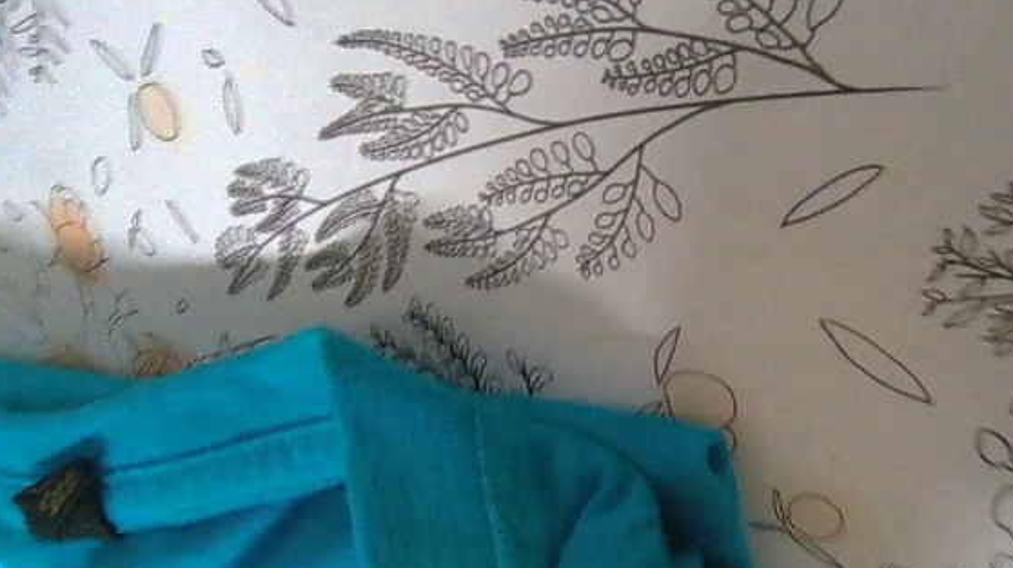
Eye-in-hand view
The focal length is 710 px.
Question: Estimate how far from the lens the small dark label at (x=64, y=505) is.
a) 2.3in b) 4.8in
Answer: b

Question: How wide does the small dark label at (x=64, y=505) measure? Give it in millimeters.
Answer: 15mm

